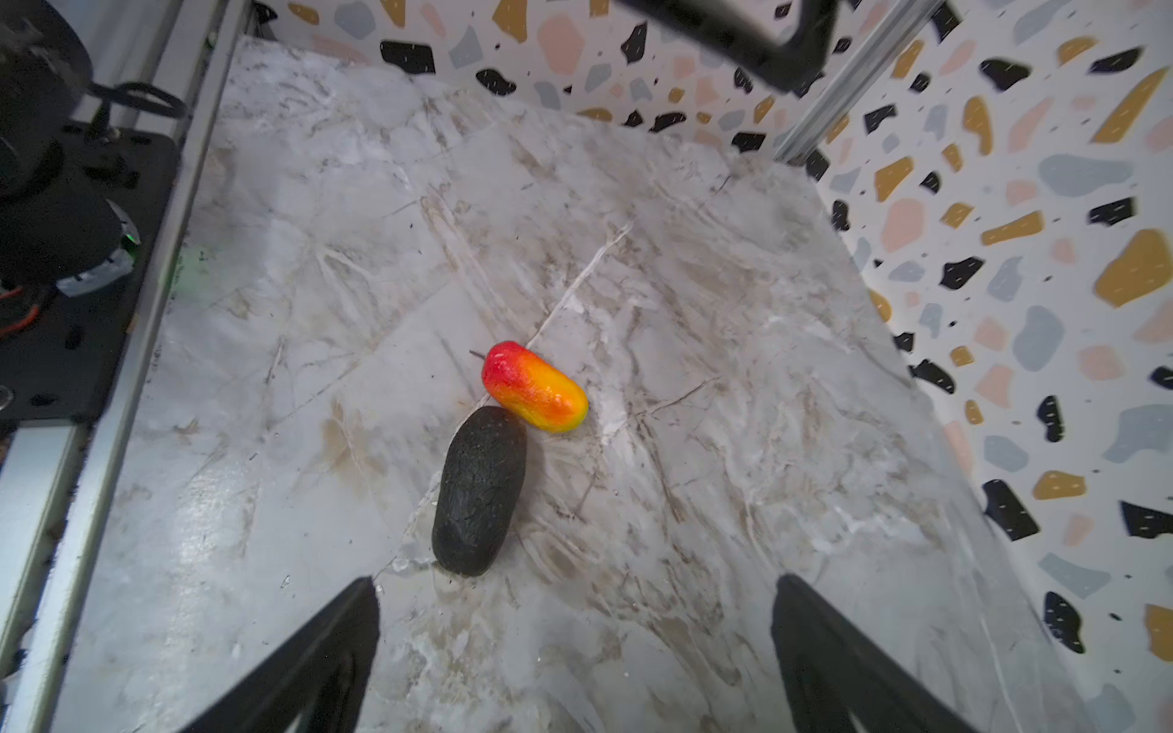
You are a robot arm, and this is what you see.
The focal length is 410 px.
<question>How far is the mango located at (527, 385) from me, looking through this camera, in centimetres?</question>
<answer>28.0 cm</answer>
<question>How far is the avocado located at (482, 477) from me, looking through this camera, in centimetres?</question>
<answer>23.2 cm</answer>
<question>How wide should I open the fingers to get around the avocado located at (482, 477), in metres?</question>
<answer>0.044 m</answer>
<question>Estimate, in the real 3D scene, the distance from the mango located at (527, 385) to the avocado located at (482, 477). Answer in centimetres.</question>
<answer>6.9 cm</answer>
